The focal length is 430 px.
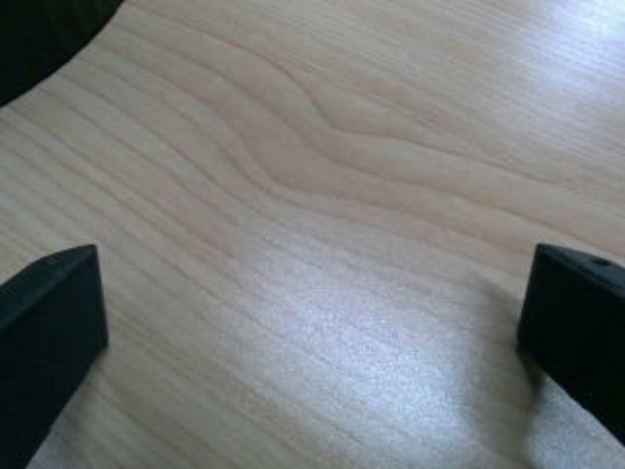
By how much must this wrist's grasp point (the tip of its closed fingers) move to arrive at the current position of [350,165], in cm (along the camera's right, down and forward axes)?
(1.2, -2.6, 0.7)

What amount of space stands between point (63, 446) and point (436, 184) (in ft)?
0.358

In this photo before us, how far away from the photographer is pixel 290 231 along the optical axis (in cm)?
10.9

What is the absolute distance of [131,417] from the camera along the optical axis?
0.088m

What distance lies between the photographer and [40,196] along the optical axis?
0.357ft

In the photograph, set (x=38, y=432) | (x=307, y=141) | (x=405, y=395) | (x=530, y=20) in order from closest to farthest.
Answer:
1. (x=38, y=432)
2. (x=405, y=395)
3. (x=307, y=141)
4. (x=530, y=20)

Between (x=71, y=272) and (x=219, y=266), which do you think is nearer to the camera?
(x=71, y=272)

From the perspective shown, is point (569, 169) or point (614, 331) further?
point (569, 169)

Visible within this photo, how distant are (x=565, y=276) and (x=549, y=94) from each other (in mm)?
81

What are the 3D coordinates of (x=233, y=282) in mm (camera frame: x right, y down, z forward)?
(-19, 12, 102)

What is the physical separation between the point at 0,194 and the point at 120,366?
0.199 ft

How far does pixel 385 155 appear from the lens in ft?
0.398

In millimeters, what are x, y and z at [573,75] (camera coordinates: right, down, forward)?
(81, -50, 139)

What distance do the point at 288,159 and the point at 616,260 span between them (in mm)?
87

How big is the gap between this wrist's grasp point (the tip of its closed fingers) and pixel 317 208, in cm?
1.4

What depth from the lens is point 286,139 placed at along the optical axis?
0.122m

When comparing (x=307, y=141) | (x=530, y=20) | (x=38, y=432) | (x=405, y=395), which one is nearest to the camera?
(x=38, y=432)

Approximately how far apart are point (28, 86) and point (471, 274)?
0.139 m

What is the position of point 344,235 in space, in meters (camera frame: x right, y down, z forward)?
(0.008, 0.000, 0.110)

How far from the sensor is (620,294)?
0.068 metres

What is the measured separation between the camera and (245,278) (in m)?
0.103

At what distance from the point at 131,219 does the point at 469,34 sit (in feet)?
0.403

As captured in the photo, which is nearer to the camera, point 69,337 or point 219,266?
point 69,337

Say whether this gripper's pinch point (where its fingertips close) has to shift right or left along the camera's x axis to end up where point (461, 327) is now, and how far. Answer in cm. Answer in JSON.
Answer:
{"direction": "right", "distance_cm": 3.6}

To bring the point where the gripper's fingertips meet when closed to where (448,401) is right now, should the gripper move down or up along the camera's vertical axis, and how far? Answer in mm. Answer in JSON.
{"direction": "down", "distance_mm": 30}

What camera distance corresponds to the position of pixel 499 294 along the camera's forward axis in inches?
4.17

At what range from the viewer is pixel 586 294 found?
0.073m
